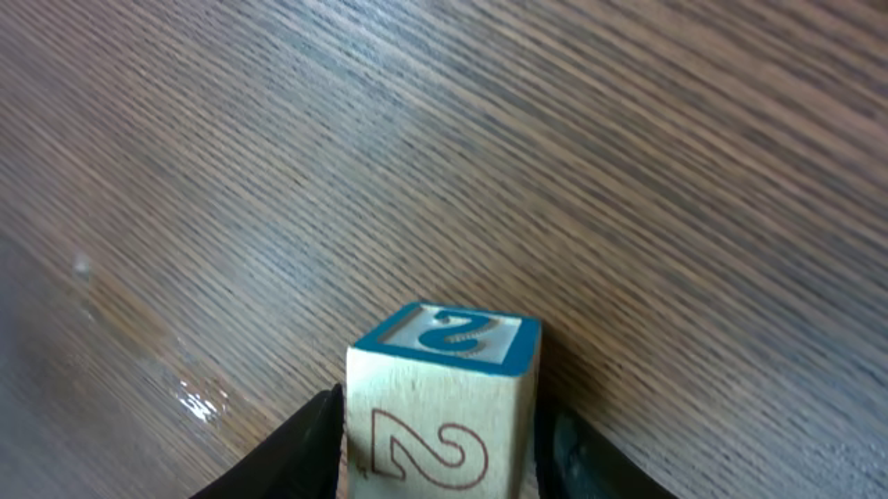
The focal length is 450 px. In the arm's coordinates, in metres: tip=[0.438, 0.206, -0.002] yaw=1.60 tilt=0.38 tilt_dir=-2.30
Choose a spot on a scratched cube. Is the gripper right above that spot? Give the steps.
Scratched cube: pixel (441, 365)
Spot straight below the gripper: (438, 413)
Gap right in the image ≈ 0.007 m
Gap up in the image ≈ 0.021 m
Image right, in the arm's axes = (cos(yaw), sin(yaw)) = (cos(1.60), sin(1.60)) = (-0.029, 1.000)
Image up, in the arm's axes = (-sin(yaw), cos(yaw)) = (-1.000, -0.029)
Move = gap right × image right + gap up × image up = 0.007 × (-0.029, 1.000) + 0.021 × (-1.000, -0.029) = (-0.021, 0.006) m
Target = tip + move = (0.438, 0.206) + (-0.021, 0.006) = (0.417, 0.212) m
Length of the move = √((-0.021)² + 0.006²) = 0.022 m
Lined up (within 0.02 m)? 0.022 ≥ 0.02, so no
